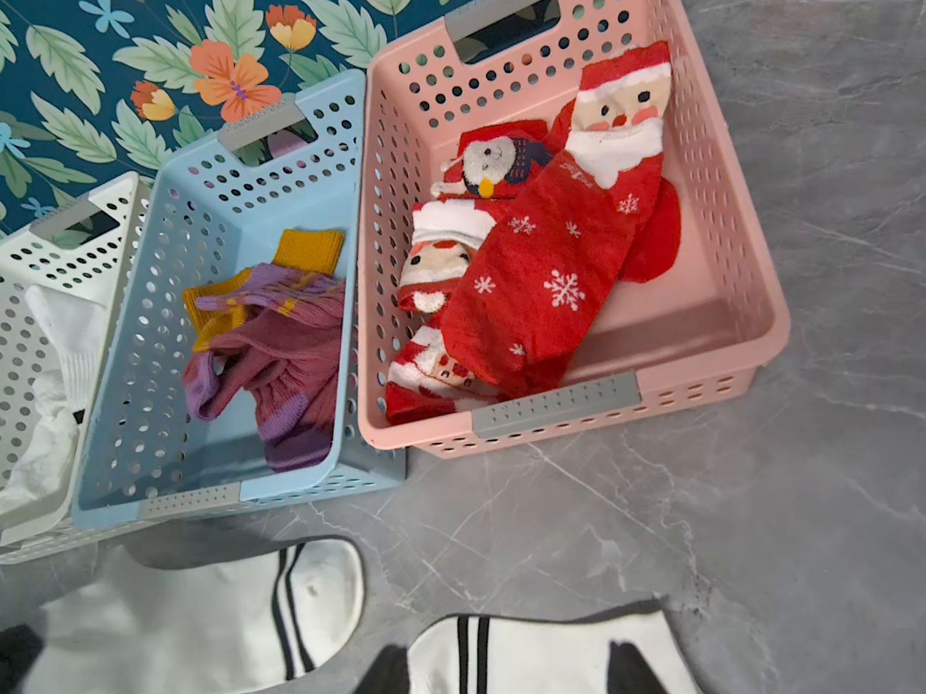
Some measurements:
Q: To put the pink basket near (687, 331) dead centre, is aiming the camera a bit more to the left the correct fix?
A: No.
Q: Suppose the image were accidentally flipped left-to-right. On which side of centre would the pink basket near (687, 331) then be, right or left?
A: Left.
